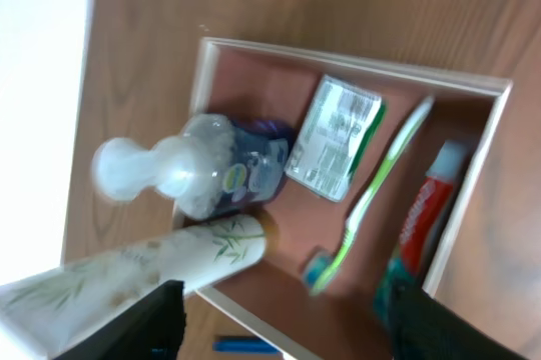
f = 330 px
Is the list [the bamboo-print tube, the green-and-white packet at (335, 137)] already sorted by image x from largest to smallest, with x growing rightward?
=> no
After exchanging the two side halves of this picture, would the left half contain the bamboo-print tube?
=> no
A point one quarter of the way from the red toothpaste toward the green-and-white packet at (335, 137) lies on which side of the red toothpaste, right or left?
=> left
